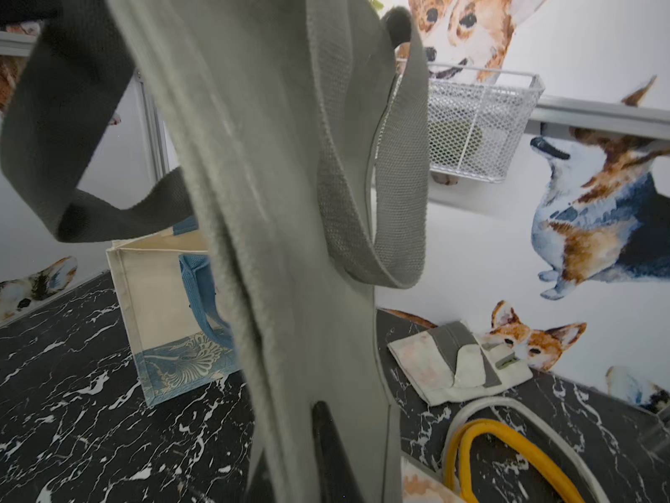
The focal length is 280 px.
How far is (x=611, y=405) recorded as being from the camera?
0.552 metres

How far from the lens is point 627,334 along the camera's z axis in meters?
0.553

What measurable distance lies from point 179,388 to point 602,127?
2.298 feet

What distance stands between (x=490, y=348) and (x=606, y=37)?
1.563 feet

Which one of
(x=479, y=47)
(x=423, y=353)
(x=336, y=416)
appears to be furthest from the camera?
(x=423, y=353)

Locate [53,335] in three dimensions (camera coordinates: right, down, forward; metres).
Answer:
(-0.495, 0.138, 0.443)

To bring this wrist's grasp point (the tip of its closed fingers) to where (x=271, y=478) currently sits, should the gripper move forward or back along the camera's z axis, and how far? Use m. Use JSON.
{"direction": "back", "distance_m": 0.034}

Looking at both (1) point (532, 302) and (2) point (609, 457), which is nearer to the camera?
(2) point (609, 457)

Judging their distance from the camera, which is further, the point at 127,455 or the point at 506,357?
the point at 506,357

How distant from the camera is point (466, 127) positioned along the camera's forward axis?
41.0cm

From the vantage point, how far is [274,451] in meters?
0.064

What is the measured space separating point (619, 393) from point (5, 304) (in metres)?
1.199

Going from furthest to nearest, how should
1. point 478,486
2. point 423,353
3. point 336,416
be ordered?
point 423,353
point 478,486
point 336,416

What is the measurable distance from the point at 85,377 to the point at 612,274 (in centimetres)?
87.7

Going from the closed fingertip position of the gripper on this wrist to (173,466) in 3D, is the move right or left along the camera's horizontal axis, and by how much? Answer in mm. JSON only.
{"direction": "left", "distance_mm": 195}

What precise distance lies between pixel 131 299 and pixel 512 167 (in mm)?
607

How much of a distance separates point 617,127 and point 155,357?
69.9cm

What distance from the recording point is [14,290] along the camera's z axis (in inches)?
19.41

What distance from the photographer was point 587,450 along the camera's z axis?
1.536 ft

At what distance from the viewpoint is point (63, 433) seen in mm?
333

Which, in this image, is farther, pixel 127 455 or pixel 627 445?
pixel 627 445

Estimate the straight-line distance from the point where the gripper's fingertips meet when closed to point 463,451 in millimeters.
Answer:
372

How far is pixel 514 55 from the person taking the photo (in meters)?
0.451

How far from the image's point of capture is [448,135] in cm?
42.1

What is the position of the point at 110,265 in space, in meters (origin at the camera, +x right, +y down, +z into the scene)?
(-0.256, 0.015, 0.296)

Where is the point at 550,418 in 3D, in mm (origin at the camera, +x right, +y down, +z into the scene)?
(354, 258, 502)

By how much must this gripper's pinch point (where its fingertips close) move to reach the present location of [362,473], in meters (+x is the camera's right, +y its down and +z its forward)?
(0.021, 0.040, 0.031)
